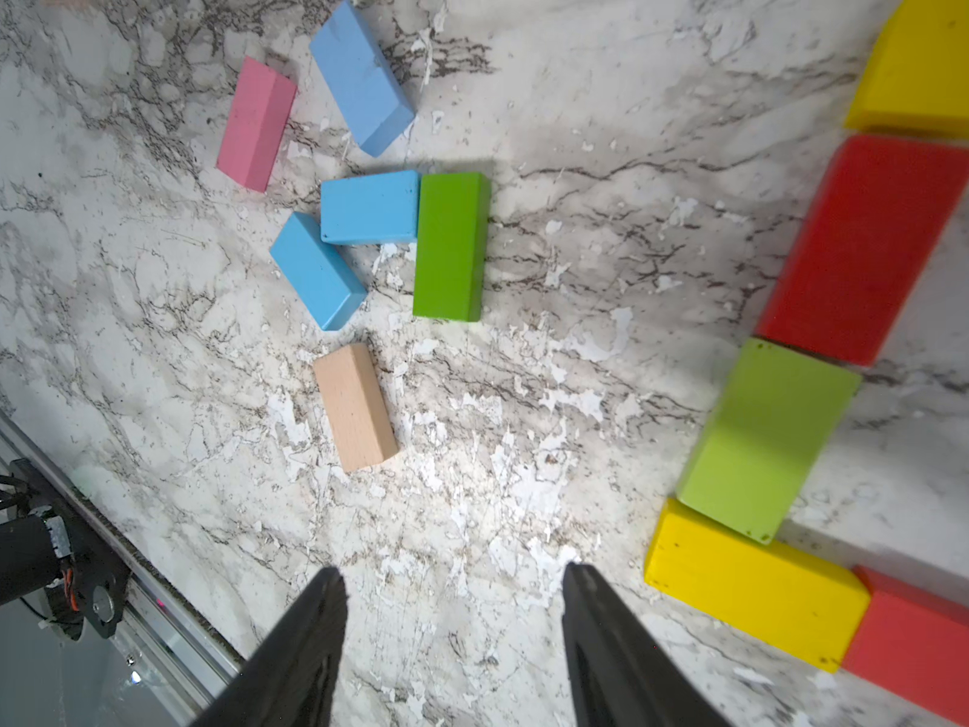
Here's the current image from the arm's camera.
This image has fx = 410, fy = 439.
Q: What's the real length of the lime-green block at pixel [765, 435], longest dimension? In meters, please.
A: 0.060 m
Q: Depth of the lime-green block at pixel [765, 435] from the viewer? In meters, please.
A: 0.138 m
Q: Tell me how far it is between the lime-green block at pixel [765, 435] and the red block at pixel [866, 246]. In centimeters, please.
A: 6.1 cm
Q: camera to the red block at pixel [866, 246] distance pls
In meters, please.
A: 0.123 m
